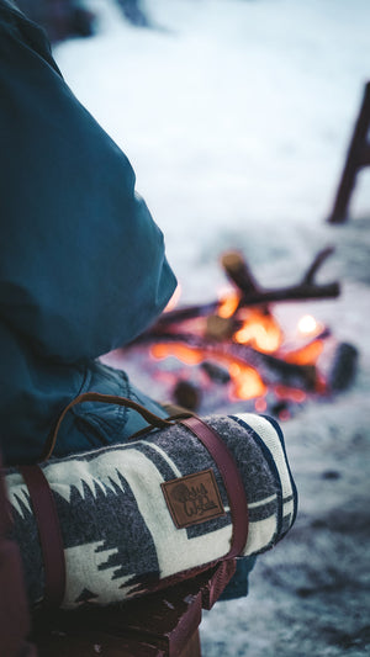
Q: Compare the depth of the burning log at (258, 291) and the rolled wool blanket; which is closer to the camera?
A: The rolled wool blanket.
